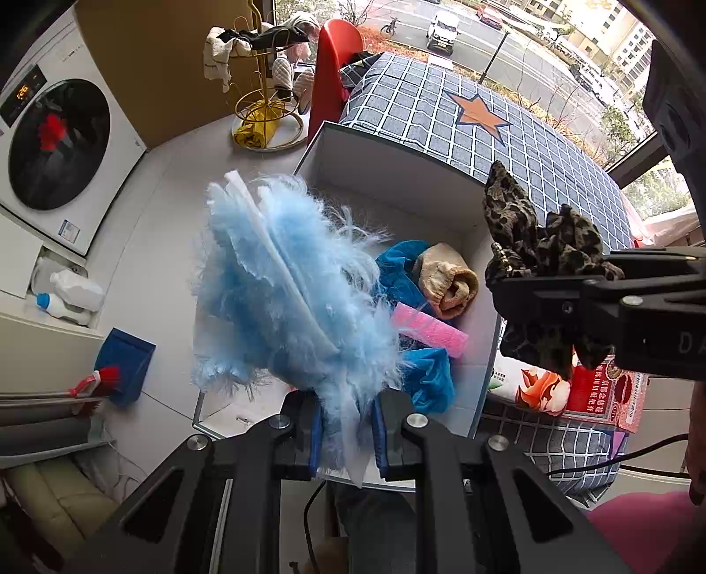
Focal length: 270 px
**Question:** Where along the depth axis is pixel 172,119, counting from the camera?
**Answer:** Somewhere near 32.8 inches.

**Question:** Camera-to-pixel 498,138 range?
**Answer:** Depth: 15.1 inches.

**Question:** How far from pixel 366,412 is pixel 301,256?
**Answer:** Best guess: 2.3 inches.

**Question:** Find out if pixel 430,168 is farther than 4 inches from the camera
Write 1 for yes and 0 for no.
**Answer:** 1

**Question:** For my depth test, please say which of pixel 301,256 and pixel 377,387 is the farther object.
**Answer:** My answer is pixel 377,387.

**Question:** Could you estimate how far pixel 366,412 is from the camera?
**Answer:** Roughly 3.6 inches from the viewpoint.

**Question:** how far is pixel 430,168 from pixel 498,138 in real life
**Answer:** 12.0 inches

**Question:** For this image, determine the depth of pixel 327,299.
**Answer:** 3.0 inches from the camera.

